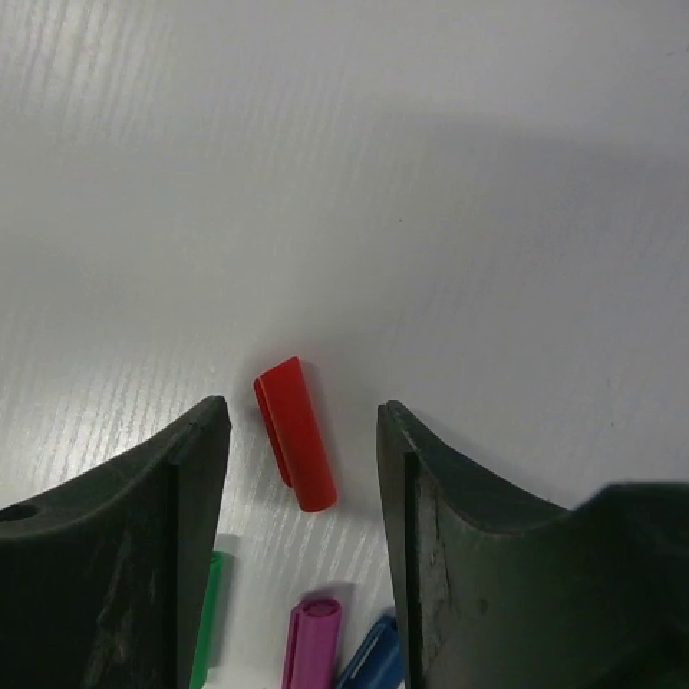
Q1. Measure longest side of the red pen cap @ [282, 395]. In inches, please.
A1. 1.6

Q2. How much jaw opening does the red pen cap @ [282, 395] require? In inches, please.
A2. 0.6

